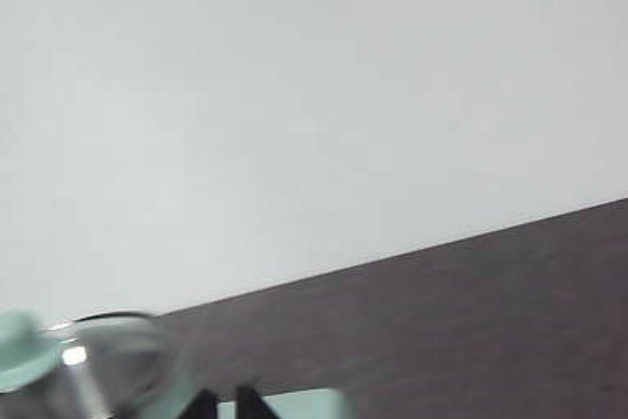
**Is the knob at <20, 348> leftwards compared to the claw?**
Yes.

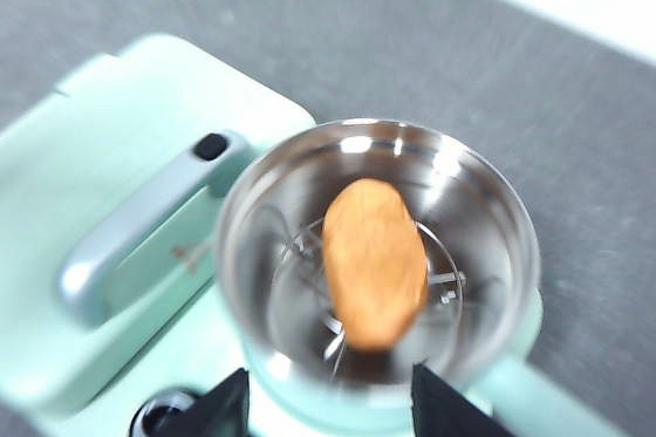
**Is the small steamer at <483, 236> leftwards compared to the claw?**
No.

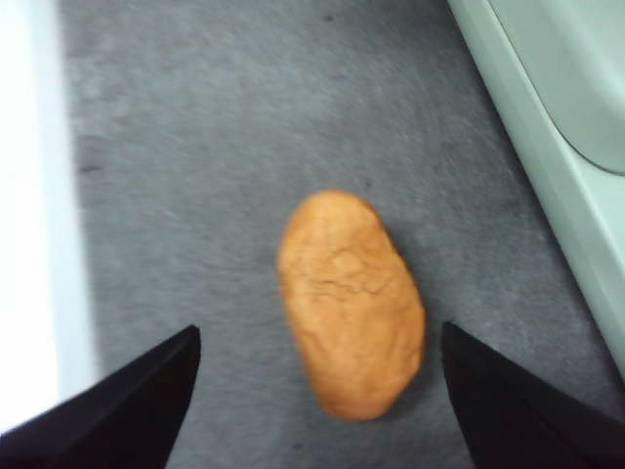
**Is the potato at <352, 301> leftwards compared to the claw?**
No.

